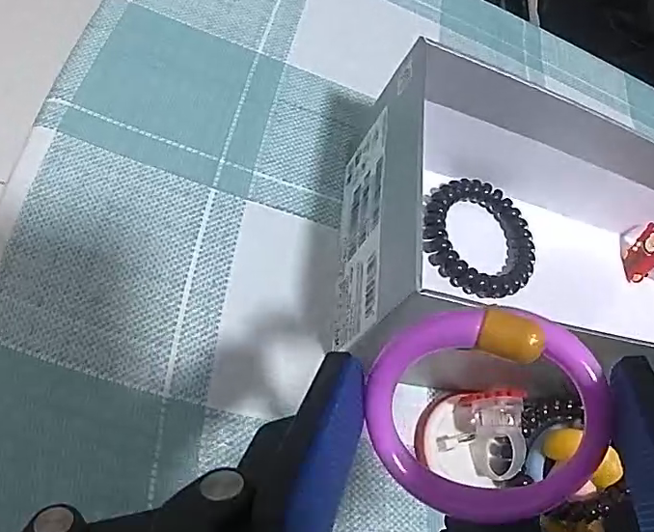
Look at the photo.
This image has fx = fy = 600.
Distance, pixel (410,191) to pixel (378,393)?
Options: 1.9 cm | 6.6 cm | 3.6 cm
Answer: 6.6 cm
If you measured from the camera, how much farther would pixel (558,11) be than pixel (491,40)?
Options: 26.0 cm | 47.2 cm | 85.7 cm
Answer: 26.0 cm
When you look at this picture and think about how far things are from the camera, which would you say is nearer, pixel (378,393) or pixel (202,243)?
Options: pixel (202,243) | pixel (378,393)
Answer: pixel (378,393)
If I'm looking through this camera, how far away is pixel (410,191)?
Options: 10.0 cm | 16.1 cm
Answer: 16.1 cm
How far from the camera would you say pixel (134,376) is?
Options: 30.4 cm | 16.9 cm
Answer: 16.9 cm
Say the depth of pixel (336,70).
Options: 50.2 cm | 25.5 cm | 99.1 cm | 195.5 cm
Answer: 25.5 cm
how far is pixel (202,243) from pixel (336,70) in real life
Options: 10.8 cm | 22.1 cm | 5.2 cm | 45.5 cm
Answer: 10.8 cm
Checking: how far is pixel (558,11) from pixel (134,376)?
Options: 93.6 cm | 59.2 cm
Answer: 59.2 cm
